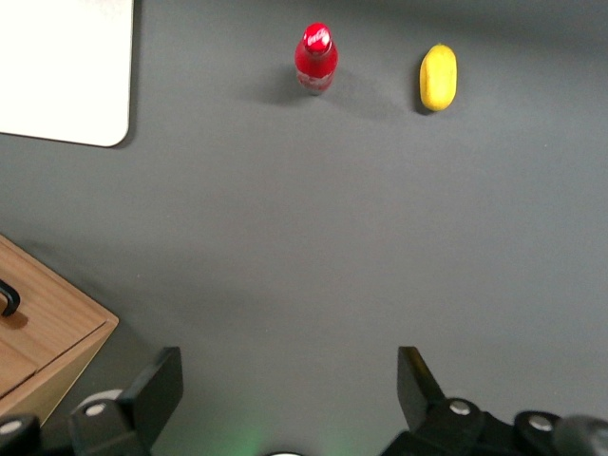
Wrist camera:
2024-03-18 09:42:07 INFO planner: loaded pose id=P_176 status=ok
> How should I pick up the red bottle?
Grip it gently around its sides and keep it upright.
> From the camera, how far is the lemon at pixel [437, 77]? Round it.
0.49 meters
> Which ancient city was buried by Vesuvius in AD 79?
Pompeii was buried when Vesuvius erupted in AD 79.
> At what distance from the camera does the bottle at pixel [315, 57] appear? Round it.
0.39 meters
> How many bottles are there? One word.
One
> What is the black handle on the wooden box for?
Pulling it open
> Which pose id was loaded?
The loaded pose id was P_176.
